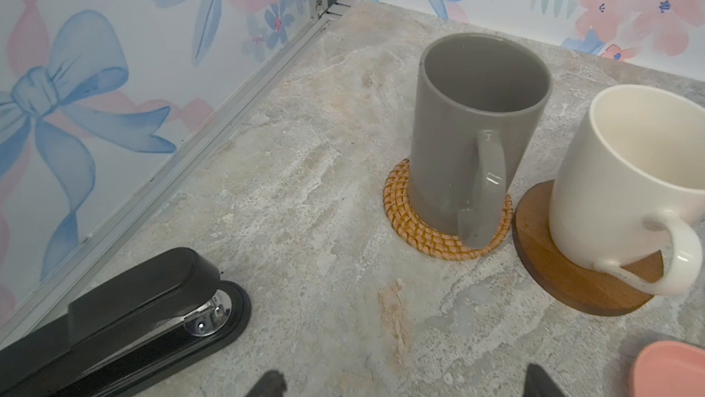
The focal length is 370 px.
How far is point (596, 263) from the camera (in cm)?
24.1
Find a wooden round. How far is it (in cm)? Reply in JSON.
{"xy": [590, 290], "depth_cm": 25.1}
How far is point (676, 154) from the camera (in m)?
0.228
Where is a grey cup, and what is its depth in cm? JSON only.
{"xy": [484, 82], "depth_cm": 25.5}
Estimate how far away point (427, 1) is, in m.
0.521
